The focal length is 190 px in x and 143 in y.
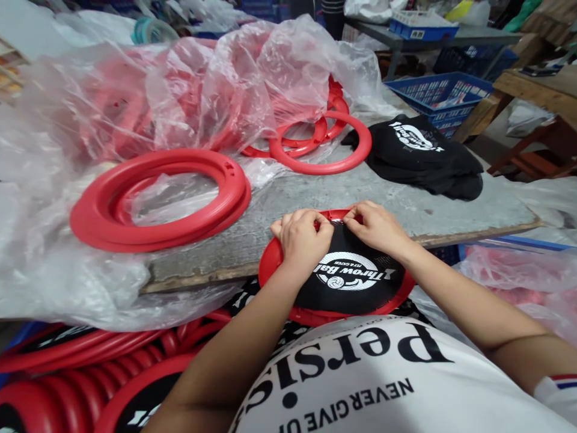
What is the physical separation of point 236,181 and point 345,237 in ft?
0.872

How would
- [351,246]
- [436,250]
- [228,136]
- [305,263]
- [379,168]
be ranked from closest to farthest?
1. [305,263]
2. [351,246]
3. [379,168]
4. [228,136]
5. [436,250]

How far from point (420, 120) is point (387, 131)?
0.119m

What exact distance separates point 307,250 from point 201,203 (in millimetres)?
320

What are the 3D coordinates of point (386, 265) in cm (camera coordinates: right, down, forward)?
(18.1, 12.0, 32.2)

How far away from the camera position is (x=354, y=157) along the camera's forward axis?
1.607 ft

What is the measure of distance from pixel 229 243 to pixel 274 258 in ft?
0.405

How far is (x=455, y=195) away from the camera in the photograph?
36.9cm

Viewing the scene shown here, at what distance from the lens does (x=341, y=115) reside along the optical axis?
21.32 inches

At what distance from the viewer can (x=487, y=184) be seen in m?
0.392

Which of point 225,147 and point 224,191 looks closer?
point 224,191

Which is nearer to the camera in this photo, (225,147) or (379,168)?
(379,168)

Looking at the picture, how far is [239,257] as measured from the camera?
1.315 ft

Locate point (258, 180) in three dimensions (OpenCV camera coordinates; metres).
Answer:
(-0.072, -0.122, 0.517)

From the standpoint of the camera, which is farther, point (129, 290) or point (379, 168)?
point (379, 168)

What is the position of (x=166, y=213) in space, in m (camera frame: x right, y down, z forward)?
(-0.260, -0.008, 0.491)

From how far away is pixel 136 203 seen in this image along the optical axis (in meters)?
0.501

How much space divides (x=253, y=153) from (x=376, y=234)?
0.484 m

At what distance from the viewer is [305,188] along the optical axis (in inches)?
18.97

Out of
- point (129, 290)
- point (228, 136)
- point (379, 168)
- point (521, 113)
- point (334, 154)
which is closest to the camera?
point (129, 290)

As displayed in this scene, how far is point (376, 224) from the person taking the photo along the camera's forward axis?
0.257 meters

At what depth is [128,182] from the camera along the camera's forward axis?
505mm

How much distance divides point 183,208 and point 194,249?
0.131 m
